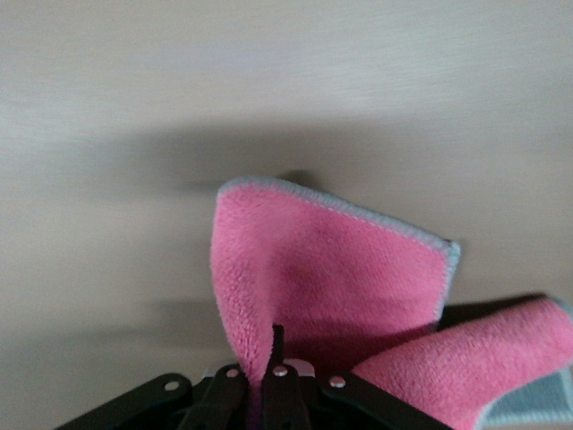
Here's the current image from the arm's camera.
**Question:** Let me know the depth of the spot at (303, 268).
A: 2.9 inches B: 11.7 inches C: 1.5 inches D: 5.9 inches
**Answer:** D

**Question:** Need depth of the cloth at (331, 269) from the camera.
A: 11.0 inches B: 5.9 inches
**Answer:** B

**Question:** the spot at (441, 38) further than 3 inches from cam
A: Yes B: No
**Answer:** A

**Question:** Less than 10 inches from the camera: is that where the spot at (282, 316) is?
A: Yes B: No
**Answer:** A

